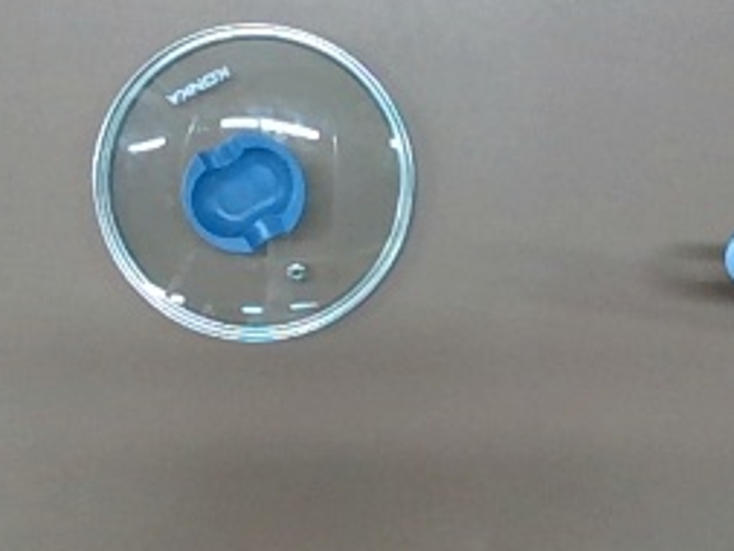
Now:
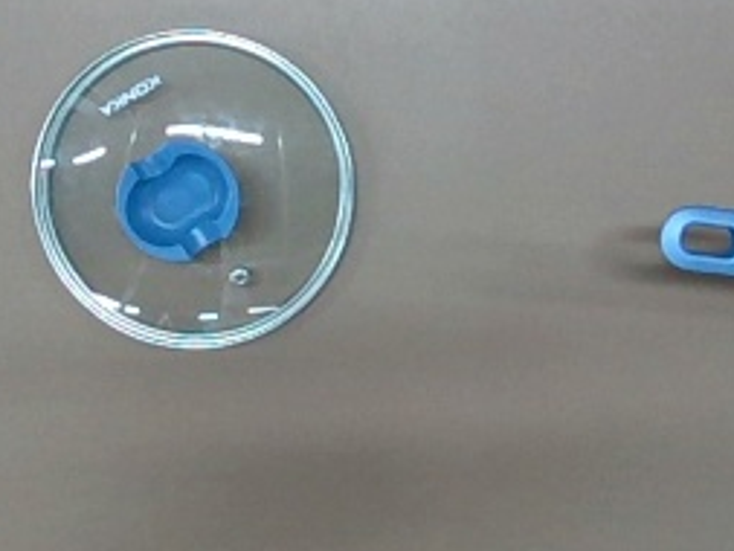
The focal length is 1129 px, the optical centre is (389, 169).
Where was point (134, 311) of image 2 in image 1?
[181, 301]
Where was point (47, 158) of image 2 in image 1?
[110, 143]
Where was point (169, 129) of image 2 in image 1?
[232, 121]
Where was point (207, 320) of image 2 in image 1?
[252, 313]
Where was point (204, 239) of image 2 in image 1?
[267, 232]
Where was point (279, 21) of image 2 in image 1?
[349, 21]
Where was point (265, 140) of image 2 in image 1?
[328, 138]
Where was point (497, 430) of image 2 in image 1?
[541, 438]
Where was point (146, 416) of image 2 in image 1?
[193, 405]
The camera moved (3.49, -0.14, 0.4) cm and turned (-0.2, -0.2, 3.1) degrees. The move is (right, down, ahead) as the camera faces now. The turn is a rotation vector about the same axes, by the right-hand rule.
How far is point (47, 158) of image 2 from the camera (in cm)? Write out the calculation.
Match in image 1: (110, 143)
Lens distortion: small
With the camera's turn undone = (110, 143) rotated by (0.2, 0.2, -3.1) degrees = (113, 154)
Disparity in x = 113 - 47 = 66 px
Pixels from centre = 113 - 389 = -276 px
Depth = (focal length · move right - pixels from centre · move ahead) / disparity = (1129 · 3.49 - (-276) · 0.4) / 66 = (3940.21 - (-110.4)) / 66 = 4050.61 / 66 = 61.4 cm
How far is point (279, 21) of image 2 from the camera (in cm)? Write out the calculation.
Match in image 1: (349, 21)
Lens distortion: small
With the camera's turn undone = (349, 21) rotated by (0.2, 0.2, -3.1) degrees = (345, 19)
Disparity in x = 345 - 279 = 66 px
Pixels from centre = 345 - 389 = -44 px
Depth = (focal length · move right - pixels from centre · move ahead) / disparity = (1129 · 3.49 - (-44) · 0.4) / 66 = (3940.21 - (-17.6)) / 66 = 3957.81 / 66 = 60.0 cm
